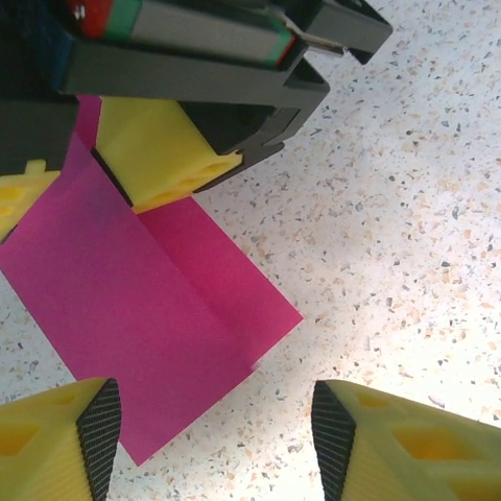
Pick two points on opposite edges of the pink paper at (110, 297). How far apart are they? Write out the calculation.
Actual size ≈ 6.8 cm
Edge pixels: (52, 344), (165, 254)
Size in the image = √((165 − 52)² + (344 − 254)²) = 144 px
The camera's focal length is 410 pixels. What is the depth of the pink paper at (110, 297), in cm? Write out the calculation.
Depth = focal length × actual size / size in the image = 410 × 6.8 / 144 = 19.4 cm
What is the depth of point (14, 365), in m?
0.192
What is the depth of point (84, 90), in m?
0.057
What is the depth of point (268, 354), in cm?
16.8
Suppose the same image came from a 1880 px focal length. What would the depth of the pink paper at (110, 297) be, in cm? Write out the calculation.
Depth = focal length × actual size / size in the image = 1880 × 6.8 / 144 = 88.8 cm
